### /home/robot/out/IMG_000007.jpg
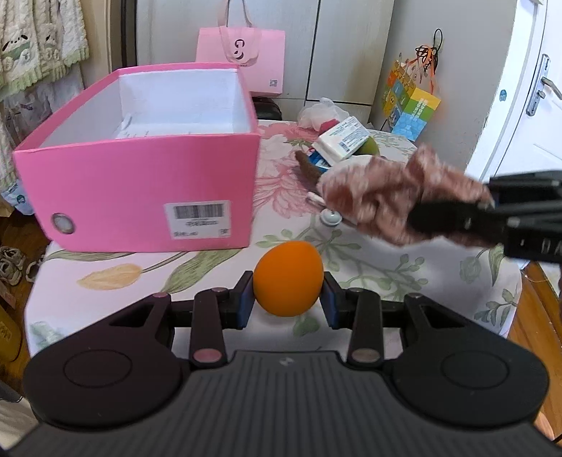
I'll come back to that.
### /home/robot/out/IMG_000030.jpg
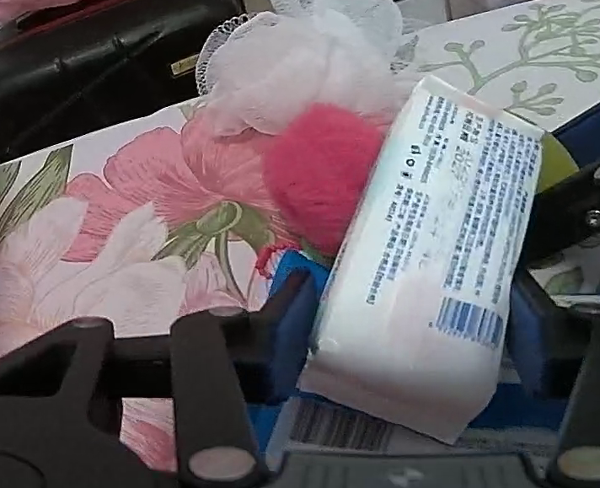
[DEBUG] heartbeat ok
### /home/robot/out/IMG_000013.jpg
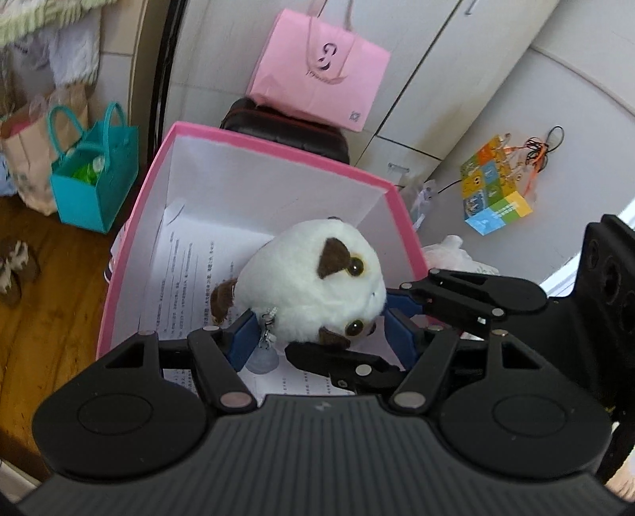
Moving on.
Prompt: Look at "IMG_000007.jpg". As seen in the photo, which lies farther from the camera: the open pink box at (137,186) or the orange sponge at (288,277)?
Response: open pink box

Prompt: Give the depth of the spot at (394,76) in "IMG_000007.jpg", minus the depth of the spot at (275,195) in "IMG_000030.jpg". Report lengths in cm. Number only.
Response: 62.8

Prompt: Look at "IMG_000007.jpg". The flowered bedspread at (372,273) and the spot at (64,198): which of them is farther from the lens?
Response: flowered bedspread at (372,273)

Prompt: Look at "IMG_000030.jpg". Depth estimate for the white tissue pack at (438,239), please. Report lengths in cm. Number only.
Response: 13.9

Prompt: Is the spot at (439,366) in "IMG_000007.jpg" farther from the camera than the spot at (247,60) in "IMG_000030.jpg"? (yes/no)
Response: No.

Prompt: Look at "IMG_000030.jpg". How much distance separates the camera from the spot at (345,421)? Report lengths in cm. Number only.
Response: 15.3

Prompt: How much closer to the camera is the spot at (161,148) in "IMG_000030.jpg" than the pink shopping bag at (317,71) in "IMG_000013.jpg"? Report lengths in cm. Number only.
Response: 37.9

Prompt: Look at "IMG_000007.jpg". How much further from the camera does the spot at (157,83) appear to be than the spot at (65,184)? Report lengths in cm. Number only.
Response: 19.8

